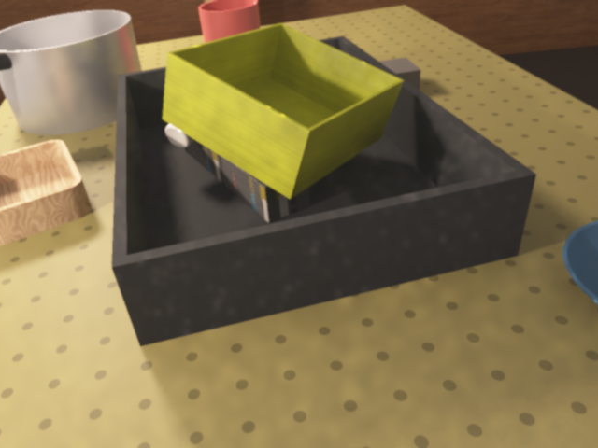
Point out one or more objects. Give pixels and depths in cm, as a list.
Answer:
- bin (288, 88): 58.8 cm
- tray (21, 184): 57.2 cm
- pot (44, 76): 63.8 cm

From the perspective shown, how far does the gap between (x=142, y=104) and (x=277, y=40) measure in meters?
0.206

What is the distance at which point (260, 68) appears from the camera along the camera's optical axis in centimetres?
56.9

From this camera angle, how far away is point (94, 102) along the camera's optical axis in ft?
2.223

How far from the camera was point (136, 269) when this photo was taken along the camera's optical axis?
0.328 m

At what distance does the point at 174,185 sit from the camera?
545 mm

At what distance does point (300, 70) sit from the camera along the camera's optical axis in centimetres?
57.0

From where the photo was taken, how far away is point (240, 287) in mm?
360

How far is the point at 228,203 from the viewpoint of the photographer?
1.669ft

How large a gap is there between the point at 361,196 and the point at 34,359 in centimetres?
31.4

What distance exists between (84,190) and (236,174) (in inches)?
6.22

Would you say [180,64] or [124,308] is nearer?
[124,308]

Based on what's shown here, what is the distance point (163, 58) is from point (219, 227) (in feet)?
1.907

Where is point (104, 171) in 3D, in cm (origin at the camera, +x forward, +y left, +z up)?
(59.0, 22.8, 6.2)

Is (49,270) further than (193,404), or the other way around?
(49,270)

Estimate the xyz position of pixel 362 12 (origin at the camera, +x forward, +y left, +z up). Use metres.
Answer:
(1.079, -0.130, 0.439)

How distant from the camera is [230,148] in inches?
17.60

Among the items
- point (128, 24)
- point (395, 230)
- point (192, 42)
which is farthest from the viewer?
point (192, 42)
